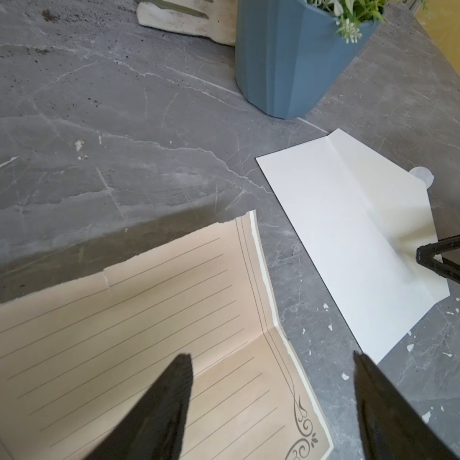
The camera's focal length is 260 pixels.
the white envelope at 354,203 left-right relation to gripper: right
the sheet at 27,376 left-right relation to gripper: left
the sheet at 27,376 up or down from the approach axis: down
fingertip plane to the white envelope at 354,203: 21.4 cm
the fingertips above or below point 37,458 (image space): above
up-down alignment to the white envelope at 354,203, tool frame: 2.8 cm down
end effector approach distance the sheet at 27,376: 2.4 cm
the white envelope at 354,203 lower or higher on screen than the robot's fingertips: higher
